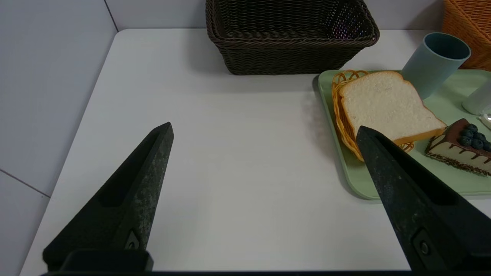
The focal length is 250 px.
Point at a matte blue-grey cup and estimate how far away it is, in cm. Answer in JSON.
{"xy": [432, 67], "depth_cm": 39.6}
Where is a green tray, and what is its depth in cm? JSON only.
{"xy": [471, 184], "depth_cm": 37.0}
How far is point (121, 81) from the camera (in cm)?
47.4
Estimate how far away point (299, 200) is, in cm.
34.9
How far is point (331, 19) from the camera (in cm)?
54.2
